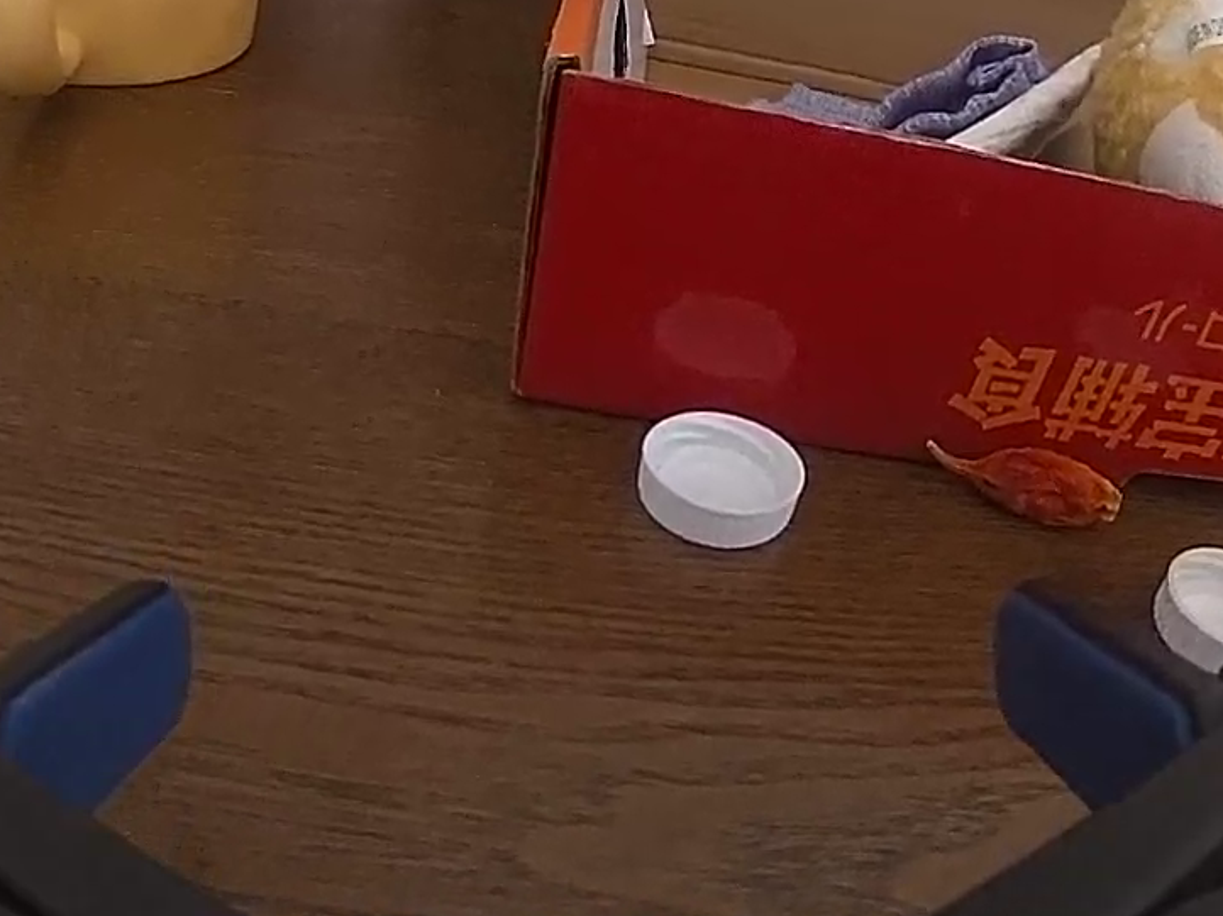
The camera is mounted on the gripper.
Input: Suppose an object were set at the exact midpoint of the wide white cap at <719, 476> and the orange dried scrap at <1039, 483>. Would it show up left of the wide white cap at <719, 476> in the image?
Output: no
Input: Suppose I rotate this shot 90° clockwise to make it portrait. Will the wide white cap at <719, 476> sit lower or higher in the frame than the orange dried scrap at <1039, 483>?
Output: higher
